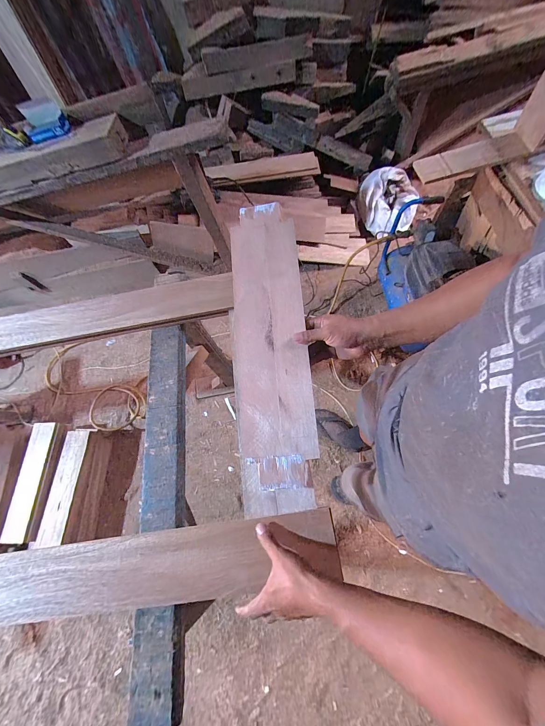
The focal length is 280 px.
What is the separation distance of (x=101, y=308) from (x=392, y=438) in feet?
2.52

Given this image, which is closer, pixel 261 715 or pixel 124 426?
pixel 261 715

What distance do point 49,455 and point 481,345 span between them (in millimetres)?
1607

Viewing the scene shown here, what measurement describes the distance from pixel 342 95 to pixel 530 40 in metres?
0.71

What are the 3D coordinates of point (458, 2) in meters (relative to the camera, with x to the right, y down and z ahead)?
(0.650, -1.259, 0.979)

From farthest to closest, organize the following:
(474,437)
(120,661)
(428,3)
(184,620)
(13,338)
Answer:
(120,661) > (428,3) > (13,338) > (184,620) > (474,437)

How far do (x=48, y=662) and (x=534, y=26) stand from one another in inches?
120.45

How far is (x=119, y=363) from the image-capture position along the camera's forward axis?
1.60 m

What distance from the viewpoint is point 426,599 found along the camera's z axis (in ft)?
3.57

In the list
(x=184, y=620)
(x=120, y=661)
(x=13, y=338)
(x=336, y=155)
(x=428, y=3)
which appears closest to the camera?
(x=184, y=620)

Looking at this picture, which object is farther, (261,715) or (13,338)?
(261,715)

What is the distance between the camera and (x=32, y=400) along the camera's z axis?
1515 millimetres

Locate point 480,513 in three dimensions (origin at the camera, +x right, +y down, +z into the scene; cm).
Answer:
(15.1, 10.9, 20.9)

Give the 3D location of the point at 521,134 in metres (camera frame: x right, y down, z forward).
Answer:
(0.685, -0.629, 0.777)

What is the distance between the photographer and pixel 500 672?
0.26 metres

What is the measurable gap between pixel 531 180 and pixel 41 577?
4.840 ft

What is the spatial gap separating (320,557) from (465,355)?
1.369 ft

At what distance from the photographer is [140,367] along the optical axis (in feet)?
5.18

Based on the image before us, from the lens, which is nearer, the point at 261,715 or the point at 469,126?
the point at 261,715

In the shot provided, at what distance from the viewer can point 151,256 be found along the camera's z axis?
1.48 metres

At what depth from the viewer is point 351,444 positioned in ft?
4.26

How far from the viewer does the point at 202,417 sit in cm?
144.5

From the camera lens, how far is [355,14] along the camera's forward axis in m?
1.08
